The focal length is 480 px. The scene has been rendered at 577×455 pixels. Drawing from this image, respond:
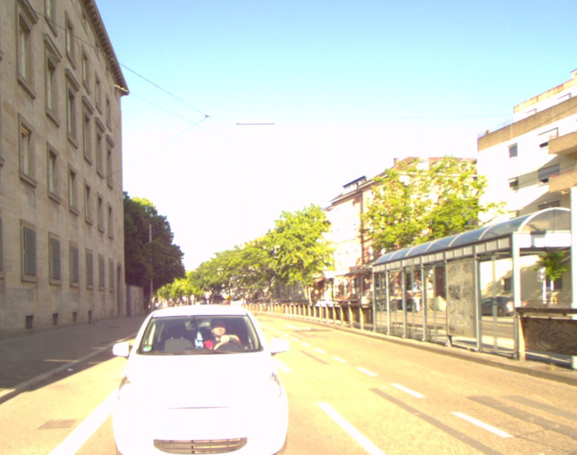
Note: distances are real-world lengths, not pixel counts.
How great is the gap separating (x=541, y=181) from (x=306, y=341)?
32.0 meters

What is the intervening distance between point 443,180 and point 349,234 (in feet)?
81.3

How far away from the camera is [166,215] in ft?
199

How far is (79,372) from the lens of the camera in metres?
10.5

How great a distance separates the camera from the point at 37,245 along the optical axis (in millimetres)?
19129

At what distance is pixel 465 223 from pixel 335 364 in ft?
139

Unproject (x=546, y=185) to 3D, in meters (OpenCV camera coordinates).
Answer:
(19.19, -2.79, 41.73)

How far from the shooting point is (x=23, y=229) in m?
17.7

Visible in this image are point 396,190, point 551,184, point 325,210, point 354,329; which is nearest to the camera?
point 354,329

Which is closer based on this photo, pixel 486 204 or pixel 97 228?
pixel 97 228

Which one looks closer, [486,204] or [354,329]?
[354,329]

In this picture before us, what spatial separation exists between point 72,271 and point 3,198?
28.0 feet

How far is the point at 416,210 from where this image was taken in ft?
162

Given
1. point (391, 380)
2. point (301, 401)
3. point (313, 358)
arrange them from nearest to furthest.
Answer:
1. point (301, 401)
2. point (391, 380)
3. point (313, 358)

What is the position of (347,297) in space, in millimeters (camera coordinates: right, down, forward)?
(7645, 10010, 68543)

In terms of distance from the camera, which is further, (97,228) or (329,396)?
(97,228)

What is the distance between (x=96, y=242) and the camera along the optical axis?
29.8 metres

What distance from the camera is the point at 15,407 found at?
6955 mm

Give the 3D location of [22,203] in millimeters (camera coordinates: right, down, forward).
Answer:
(-10597, -1028, 17809)

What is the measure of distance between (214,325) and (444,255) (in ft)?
30.0

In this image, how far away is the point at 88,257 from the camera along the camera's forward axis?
27346 mm

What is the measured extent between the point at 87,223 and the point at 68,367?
18688 mm

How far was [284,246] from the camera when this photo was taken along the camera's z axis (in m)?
67.1
